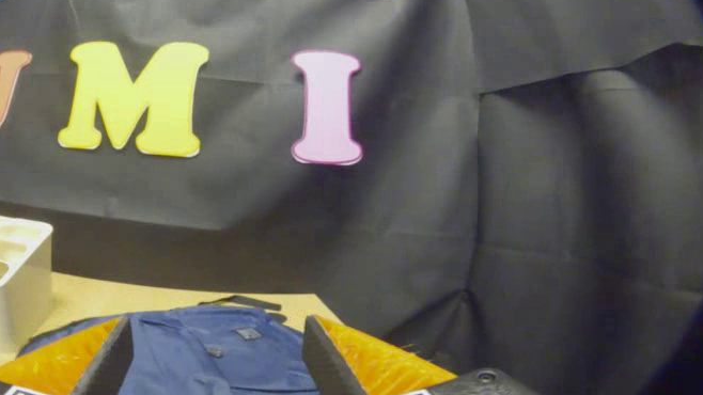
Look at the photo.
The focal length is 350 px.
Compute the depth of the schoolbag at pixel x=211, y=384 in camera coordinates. 13.6 inches
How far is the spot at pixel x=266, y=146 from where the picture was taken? 30.9 inches
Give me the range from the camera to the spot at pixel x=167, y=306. 25.7 inches
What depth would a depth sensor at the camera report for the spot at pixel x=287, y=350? 18.9 inches
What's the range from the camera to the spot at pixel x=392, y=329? 35.6 inches
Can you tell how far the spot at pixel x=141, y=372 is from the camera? 13.0 inches
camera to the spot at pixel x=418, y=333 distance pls 36.2 inches
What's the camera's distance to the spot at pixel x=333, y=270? 34.3 inches
